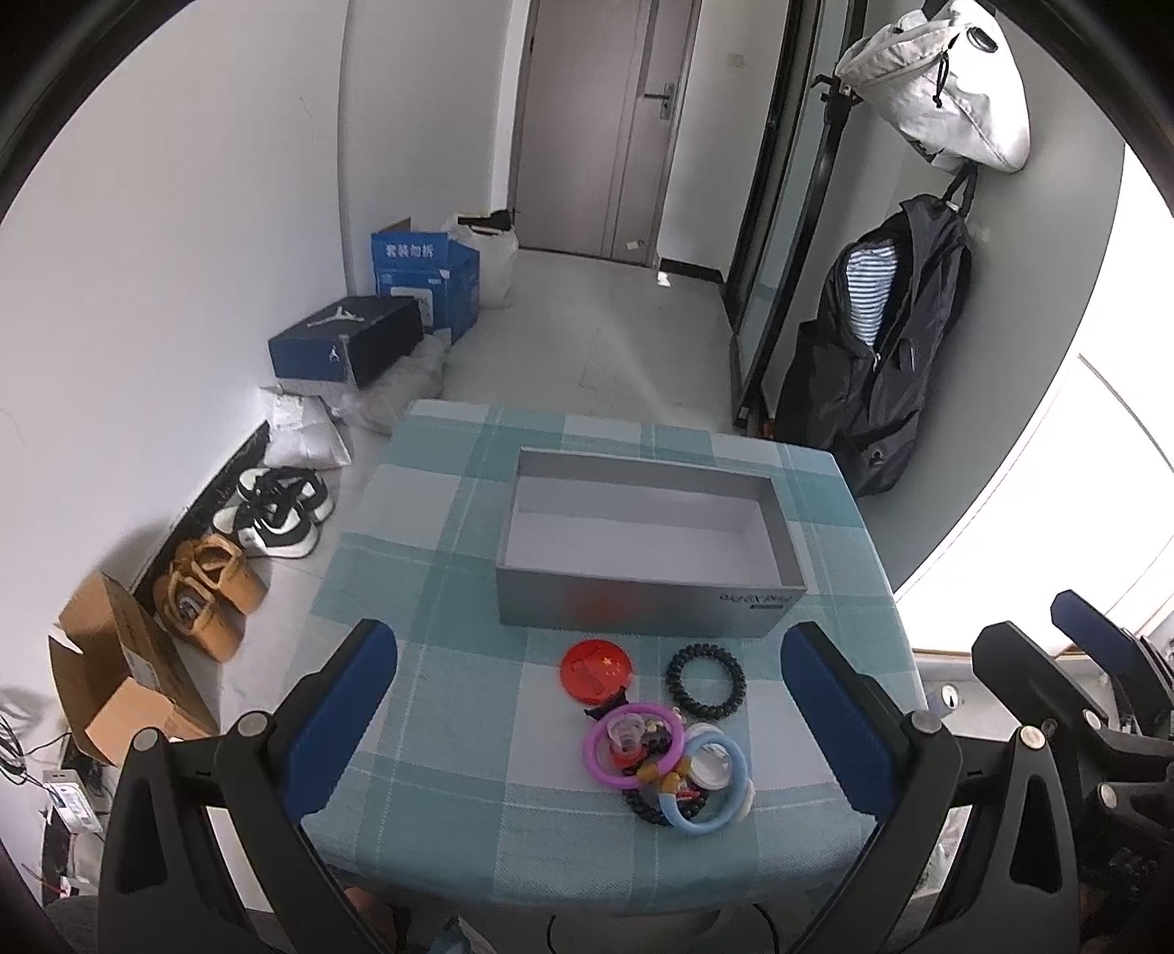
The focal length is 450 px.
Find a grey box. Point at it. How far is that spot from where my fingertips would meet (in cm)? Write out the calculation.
Where the fingertips would meet: pixel (585, 618), depth: about 13.1 cm
Grey box: pixel (609, 544), depth: about 32.5 cm
Ahead = object depth - fingertip depth = 32.5 - 13.1 = 19.4 cm
Right of the fingertips: about 1.7 cm
Down from the fingertips: about -0.3 cm
Distance = sqrt(ahead^2 + right^2 + down^2) = sqrt(19.4^2 + 1.7^2 + (-0.3)^2) = 19.5 cm
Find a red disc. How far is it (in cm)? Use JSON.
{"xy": [593, 671], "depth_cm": 25.6}
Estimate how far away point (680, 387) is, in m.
1.349
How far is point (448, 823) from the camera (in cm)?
18.4
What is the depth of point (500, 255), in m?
1.407
